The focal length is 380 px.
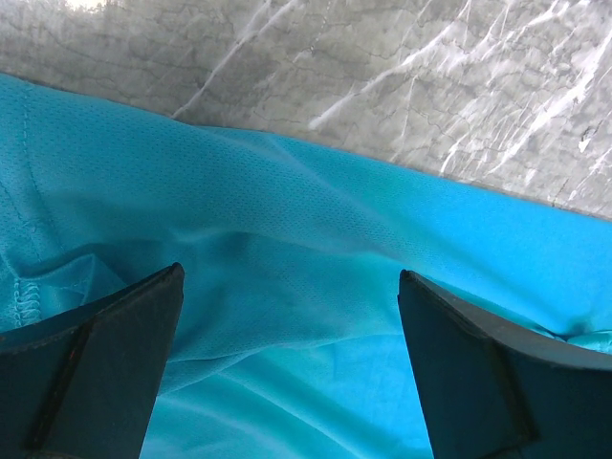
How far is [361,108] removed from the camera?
16.9cm

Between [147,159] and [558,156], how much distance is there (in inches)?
9.58

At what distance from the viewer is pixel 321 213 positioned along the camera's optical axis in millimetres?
170

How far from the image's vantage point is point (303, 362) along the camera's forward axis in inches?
8.62

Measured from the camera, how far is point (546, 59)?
0.657 feet

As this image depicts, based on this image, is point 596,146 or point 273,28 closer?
point 273,28

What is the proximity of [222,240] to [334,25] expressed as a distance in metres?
0.10

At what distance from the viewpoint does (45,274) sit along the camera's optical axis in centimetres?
13.9

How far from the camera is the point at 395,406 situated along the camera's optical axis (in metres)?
0.28

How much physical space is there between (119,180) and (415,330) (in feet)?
0.38

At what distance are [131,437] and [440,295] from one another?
99mm

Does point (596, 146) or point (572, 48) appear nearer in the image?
point (572, 48)

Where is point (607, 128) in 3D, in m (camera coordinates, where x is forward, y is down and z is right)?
(0.245, -0.068, 0.200)

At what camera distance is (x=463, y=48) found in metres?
0.18

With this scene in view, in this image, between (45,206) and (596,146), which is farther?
(596,146)

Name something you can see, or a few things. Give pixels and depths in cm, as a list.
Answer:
- cloth (316, 239): 17.6 cm

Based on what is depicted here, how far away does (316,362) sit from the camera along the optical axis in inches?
8.76

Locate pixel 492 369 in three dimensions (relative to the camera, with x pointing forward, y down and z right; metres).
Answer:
(0.074, 0.028, 0.038)
